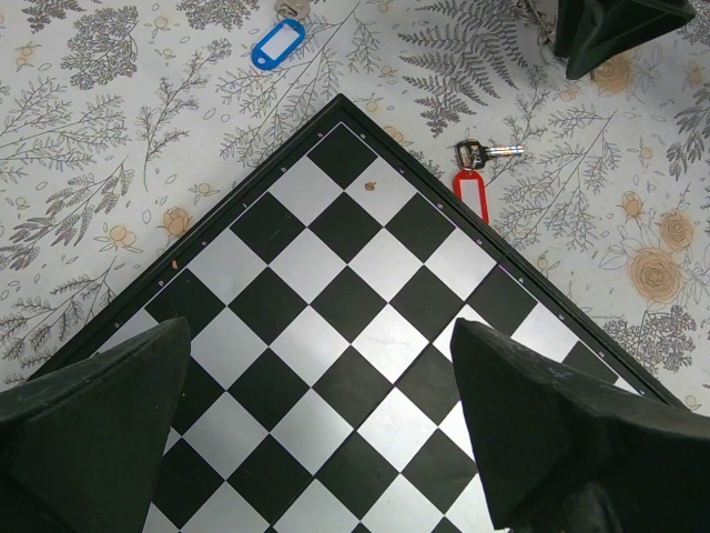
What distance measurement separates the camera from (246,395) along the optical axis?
0.910 ft

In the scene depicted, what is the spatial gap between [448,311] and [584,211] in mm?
143

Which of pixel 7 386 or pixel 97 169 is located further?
pixel 97 169

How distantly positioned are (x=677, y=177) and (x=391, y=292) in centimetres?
25.8

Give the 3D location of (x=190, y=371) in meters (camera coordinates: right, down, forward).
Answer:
(-0.097, 0.062, 0.275)

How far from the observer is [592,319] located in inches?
13.73

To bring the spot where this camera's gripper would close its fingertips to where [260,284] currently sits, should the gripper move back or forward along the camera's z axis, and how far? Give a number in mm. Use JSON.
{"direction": "forward", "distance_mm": 145}

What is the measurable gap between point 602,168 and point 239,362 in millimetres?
308

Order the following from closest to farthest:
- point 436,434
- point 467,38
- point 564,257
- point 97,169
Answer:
point 436,434 → point 97,169 → point 564,257 → point 467,38

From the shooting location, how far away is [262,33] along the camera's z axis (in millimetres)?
356

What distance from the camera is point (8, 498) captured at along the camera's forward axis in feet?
0.208

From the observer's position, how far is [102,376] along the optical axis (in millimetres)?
91

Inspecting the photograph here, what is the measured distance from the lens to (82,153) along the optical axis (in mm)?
313

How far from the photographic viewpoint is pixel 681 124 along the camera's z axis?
15.74 inches

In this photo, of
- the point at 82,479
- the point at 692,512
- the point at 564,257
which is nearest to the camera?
the point at 692,512

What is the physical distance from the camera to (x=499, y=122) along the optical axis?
0.372 meters

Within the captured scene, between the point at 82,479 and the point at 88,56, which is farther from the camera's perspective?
the point at 88,56

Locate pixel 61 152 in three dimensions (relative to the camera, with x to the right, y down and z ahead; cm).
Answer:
(-20.0, -7.7, 31.1)

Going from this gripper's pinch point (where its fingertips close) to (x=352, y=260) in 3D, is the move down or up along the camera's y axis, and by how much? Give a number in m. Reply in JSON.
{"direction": "up", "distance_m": 0.024}

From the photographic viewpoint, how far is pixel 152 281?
283mm

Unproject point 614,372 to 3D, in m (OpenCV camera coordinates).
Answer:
(0.168, 0.069, 0.320)

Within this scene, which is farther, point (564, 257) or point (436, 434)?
point (564, 257)

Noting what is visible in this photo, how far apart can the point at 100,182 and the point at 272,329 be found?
15.6cm

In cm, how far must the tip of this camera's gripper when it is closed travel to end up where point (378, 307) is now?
15.7

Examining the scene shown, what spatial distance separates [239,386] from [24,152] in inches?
8.51

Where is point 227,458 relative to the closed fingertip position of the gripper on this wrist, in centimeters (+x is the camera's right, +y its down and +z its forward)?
(-6.1, 9.0, 11.9)

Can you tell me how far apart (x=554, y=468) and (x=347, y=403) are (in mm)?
210
